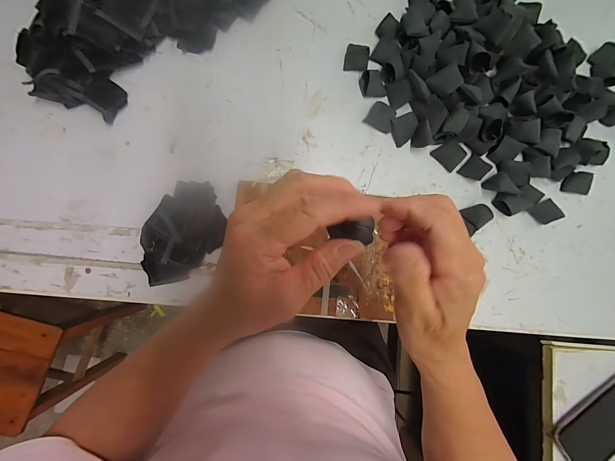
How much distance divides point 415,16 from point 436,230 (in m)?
0.419

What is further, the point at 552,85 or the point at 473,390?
the point at 552,85

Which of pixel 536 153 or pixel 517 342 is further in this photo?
pixel 517 342

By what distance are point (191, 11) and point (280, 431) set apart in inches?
21.14

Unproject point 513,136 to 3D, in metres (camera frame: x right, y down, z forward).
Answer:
(0.311, -0.143, 0.413)

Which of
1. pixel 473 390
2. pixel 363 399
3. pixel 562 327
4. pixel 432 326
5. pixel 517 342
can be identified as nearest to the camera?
pixel 432 326

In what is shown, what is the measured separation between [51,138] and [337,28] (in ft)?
1.501

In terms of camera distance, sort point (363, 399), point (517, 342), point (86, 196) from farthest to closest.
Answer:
point (517, 342), point (86, 196), point (363, 399)

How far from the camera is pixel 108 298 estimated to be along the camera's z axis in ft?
1.227

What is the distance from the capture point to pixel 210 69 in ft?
1.358

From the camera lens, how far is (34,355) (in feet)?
2.076

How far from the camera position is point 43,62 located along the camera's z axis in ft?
1.180

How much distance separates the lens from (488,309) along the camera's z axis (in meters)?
0.412

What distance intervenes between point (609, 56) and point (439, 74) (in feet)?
1.072

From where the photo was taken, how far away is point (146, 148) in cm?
39.5

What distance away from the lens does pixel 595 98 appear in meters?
0.442

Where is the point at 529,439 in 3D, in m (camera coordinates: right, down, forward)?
(0.372, 0.351, 0.460)

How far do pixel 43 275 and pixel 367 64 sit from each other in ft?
1.849

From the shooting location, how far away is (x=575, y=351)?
0.417 metres

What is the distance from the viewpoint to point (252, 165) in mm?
404

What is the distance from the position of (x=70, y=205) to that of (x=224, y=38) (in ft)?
1.090

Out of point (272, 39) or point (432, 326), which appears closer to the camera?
point (432, 326)

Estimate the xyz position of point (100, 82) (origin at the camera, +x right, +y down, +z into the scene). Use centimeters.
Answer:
(-29.3, -21.1, 38.9)
